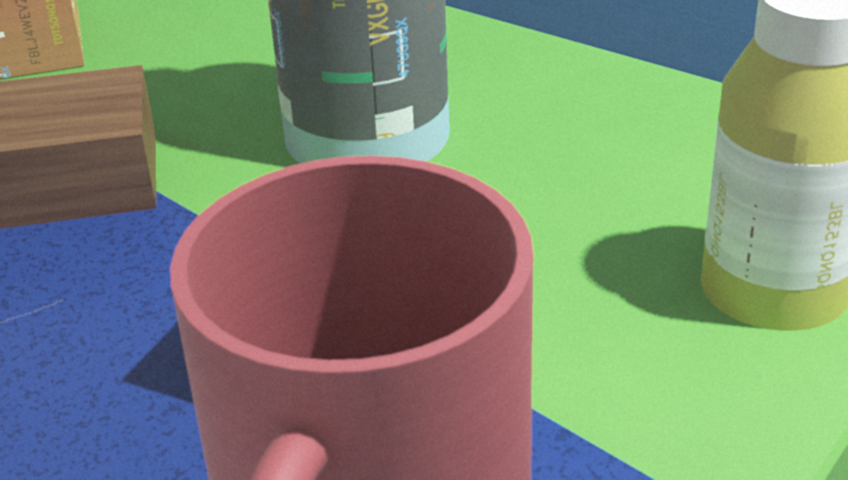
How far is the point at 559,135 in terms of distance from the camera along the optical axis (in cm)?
46.0

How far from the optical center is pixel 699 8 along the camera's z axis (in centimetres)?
64.6

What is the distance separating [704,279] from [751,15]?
0.29 meters

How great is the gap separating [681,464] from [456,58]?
0.23 m

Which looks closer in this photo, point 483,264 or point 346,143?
point 483,264

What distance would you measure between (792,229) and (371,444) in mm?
169

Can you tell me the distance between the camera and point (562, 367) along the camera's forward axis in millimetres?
359

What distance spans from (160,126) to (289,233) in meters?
0.22

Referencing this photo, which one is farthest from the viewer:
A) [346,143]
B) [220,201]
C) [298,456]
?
[346,143]

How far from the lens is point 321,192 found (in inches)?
10.60

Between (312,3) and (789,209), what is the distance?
162 millimetres

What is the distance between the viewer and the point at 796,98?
12.96 inches

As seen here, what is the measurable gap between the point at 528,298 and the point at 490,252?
0.03 m

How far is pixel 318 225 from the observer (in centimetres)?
27.4

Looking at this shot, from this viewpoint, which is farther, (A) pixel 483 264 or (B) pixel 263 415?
(A) pixel 483 264

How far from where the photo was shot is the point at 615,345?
1.199ft

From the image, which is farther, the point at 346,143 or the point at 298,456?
the point at 346,143

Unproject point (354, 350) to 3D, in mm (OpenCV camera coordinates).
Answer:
(-16, 25, 295)

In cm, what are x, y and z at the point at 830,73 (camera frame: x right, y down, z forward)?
(10.3, -4.2, 32.7)

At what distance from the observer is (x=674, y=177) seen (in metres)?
0.43

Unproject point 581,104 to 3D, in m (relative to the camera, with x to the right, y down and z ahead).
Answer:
(0.058, -0.050, 0.477)

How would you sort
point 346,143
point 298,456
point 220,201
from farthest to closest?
point 346,143
point 220,201
point 298,456

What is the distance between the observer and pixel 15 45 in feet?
1.66
